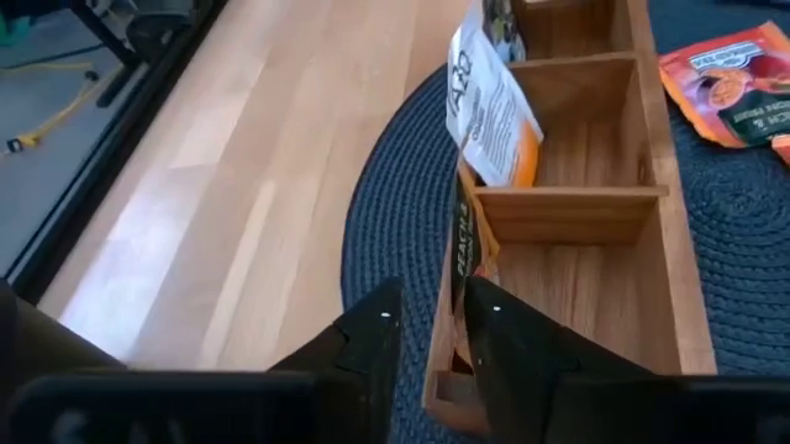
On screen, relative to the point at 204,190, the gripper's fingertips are lower.
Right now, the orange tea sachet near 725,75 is 214 mm from the gripper tips.
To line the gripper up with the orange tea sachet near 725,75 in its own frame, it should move 162 mm to the right and 58 mm up.
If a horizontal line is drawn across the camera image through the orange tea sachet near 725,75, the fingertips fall below it.
